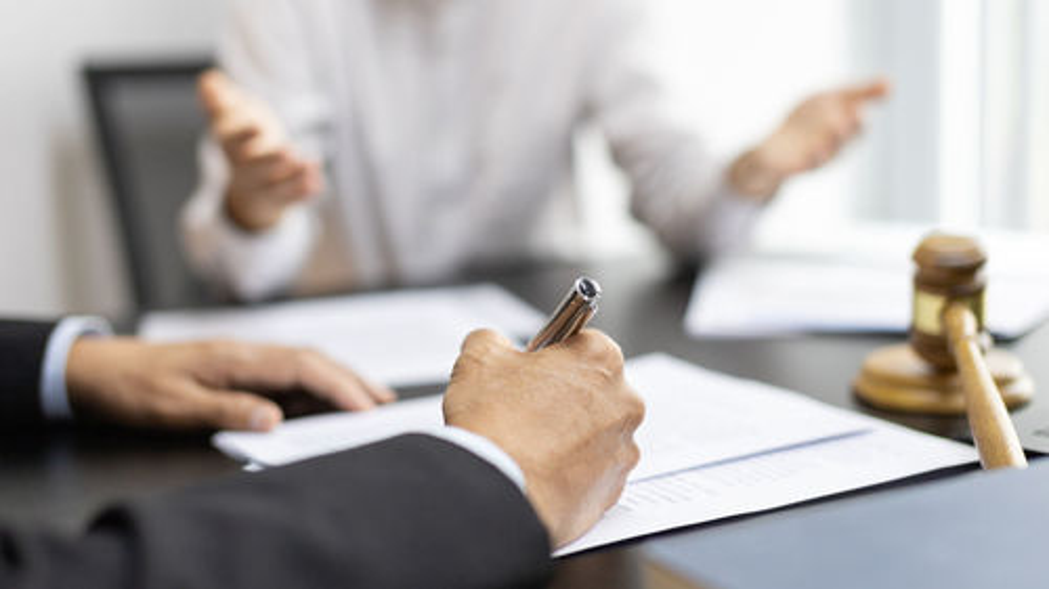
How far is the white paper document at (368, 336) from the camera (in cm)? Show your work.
Endpoints: (148, 339), (534, 308)
Real span ≈ 37.4 cm
Span in pixels = √((534 − 148)² + (339 − 308)²) = 387 px
Focal length ≈ 1130 px
Depth = focal length × real span / span in pixels = 1130 × 37.4 / 387 = 109.2 cm
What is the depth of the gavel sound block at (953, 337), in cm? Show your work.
Endpoints: (982, 247), (982, 465)
Real span ≈ 13.7 cm
Span in pixels = 465 − 247 = 218 px
Depth = focal length × real span / span in pixels = 1130 × 13.7 / 218 = 71.0 cm
